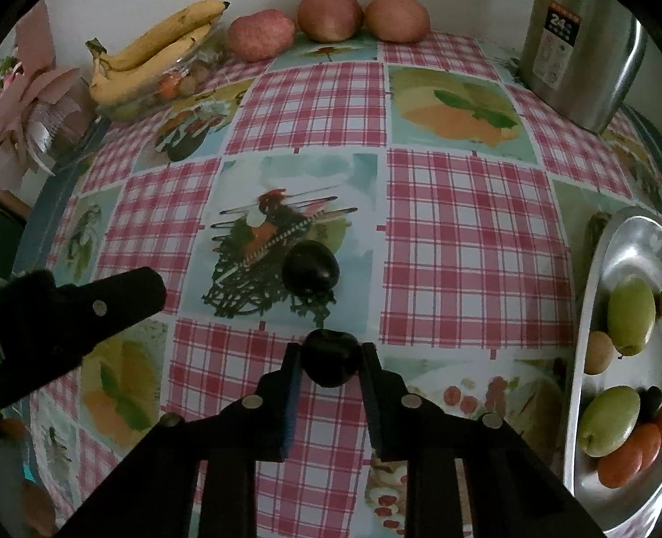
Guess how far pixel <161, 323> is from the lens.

About 151 millimetres.

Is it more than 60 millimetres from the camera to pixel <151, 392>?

Yep.

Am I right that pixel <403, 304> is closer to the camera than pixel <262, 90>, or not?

Yep.

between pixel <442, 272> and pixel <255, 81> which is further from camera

Pixel <255, 81>.

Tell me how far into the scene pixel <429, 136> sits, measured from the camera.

About 163 millimetres.

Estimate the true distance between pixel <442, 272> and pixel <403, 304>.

About 27 millimetres.

